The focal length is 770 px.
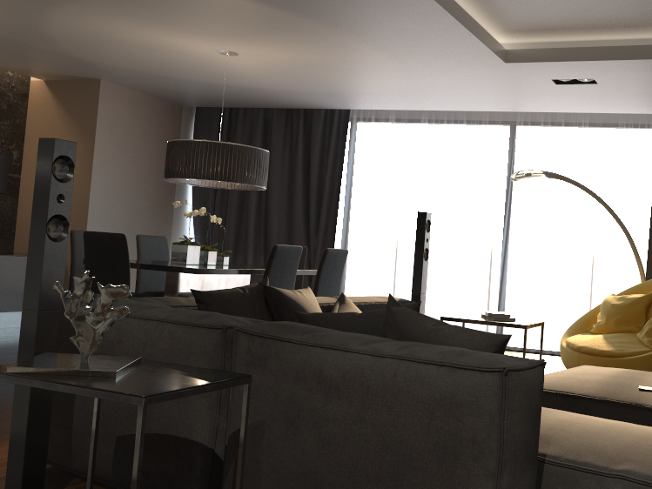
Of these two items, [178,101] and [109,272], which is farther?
[178,101]

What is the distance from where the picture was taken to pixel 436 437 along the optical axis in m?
2.11

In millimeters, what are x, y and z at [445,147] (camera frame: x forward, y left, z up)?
(8461, -1326, 1087)

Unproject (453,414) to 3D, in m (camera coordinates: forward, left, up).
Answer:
(2.09, -0.35, -0.47)

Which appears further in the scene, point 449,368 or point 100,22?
point 100,22

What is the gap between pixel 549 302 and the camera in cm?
785

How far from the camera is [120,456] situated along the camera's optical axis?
2955 mm

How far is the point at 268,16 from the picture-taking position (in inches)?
208

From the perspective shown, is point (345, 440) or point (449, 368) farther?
point (345, 440)

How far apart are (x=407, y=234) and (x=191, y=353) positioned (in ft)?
19.7

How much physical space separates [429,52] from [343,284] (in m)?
3.74

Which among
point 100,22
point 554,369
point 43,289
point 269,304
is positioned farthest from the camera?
point 554,369

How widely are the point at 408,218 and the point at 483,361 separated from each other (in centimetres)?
658

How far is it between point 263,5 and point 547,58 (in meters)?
2.15

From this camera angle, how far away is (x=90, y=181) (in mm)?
8168

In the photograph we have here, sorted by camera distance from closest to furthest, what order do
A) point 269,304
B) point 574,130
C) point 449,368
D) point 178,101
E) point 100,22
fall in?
point 449,368
point 269,304
point 100,22
point 574,130
point 178,101

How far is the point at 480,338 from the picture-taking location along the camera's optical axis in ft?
8.04

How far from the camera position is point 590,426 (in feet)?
8.23

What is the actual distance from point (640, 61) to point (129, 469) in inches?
172

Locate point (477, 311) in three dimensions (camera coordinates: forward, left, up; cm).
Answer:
(822, -164, -73)

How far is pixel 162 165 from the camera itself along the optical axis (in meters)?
9.12

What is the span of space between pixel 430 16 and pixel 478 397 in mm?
3371

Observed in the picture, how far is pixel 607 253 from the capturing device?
761 cm
